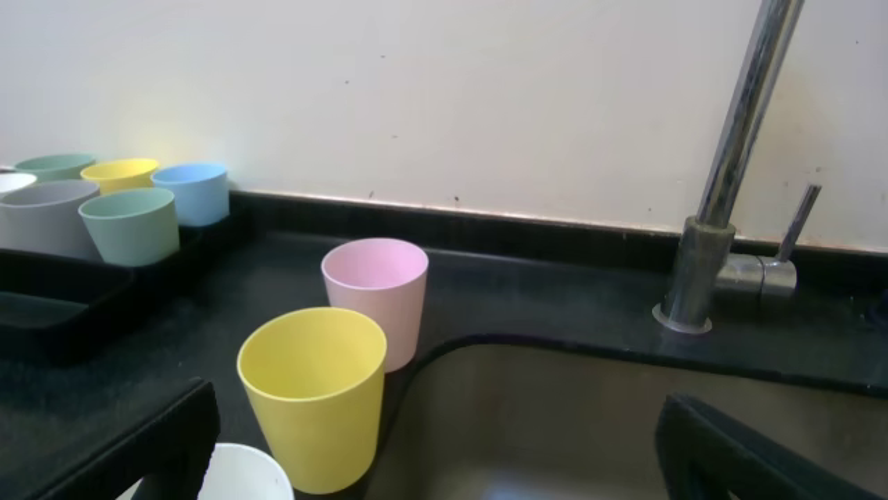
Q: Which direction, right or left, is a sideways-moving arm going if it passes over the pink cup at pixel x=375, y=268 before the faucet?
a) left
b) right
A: b) right
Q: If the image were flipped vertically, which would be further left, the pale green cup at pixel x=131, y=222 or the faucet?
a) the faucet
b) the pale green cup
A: b) the pale green cup
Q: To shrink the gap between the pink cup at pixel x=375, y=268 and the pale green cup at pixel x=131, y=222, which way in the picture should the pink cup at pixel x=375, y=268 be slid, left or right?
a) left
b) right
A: a) left
